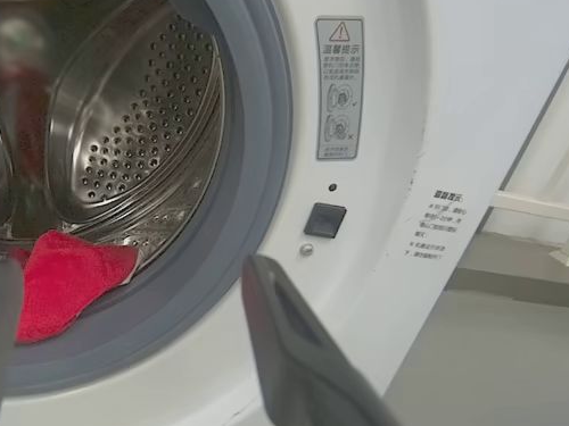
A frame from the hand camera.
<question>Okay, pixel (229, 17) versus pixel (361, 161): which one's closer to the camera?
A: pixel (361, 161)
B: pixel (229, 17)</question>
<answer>B</answer>
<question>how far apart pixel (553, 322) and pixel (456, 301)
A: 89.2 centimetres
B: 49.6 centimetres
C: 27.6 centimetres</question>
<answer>C</answer>
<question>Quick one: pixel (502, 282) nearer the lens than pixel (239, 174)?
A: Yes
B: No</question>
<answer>B</answer>
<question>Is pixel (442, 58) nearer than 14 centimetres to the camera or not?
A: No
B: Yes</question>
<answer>A</answer>
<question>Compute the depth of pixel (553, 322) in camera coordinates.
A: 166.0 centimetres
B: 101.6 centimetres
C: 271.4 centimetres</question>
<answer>A</answer>
